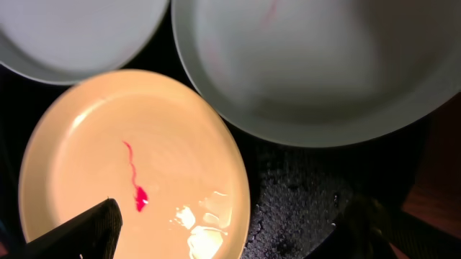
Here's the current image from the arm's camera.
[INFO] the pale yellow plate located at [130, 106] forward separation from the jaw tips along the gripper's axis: 103 mm
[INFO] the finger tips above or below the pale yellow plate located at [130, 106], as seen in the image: below
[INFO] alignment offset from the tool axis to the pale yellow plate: 78 mm left, then 10 mm up
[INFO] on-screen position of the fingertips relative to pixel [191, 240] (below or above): above
